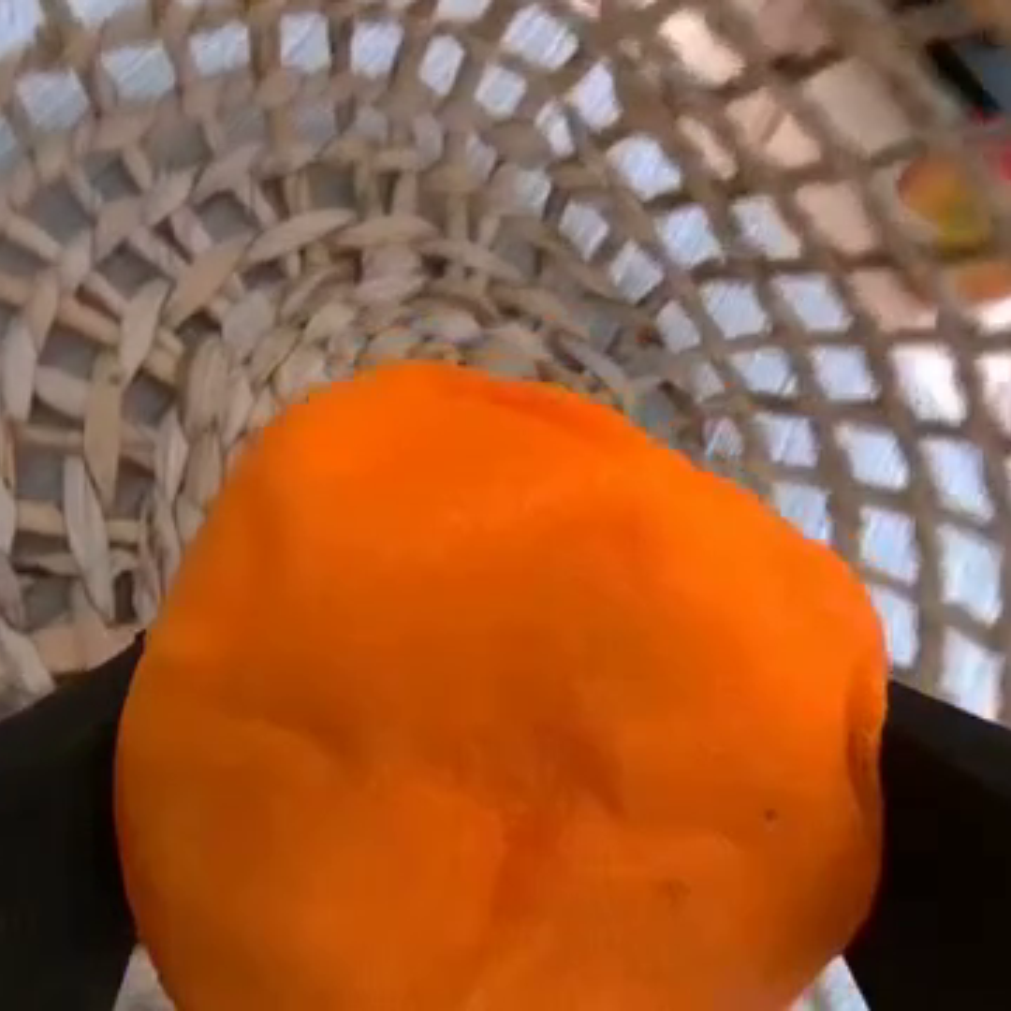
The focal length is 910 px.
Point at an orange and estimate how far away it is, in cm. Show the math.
Position in the image: (506, 703)
Edge pixels: (133, 688), (883, 688)
Span in the image = 883 - 133 = 750 px
Actual span ≈ 6.6 cm
Distance from the camera = focal length * actual span / span in the image = 910 * 6.6 / 750 = 8.0 cm
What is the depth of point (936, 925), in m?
0.075
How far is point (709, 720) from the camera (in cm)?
7.2
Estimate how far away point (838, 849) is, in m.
0.075
